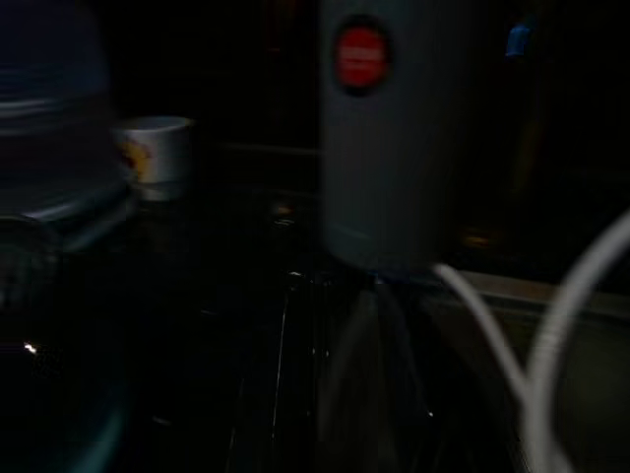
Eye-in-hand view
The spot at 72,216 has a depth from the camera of 40.0 cm.
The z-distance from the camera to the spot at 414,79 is 25.5 cm.
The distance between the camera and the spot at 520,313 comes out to 29.7 cm.
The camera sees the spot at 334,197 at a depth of 32.5 cm.
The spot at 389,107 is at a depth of 26.7 cm.
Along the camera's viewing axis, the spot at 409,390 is 7.0 cm out.
